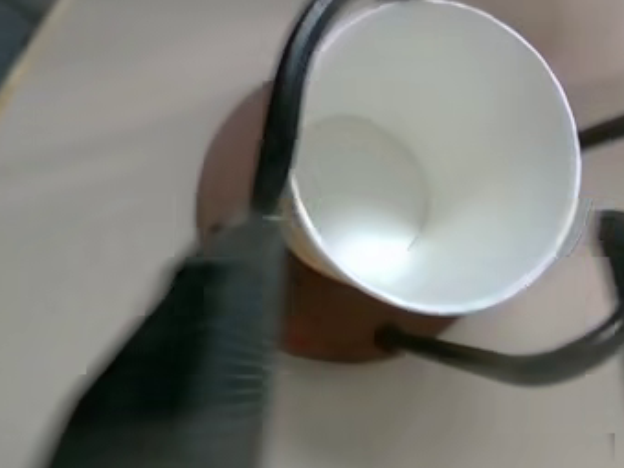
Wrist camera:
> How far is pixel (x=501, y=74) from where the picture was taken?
0.187 metres
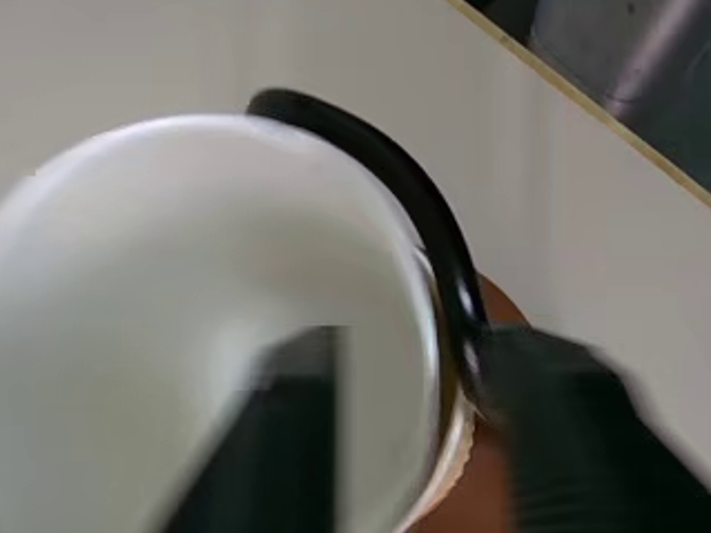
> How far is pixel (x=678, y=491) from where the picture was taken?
0.071 metres
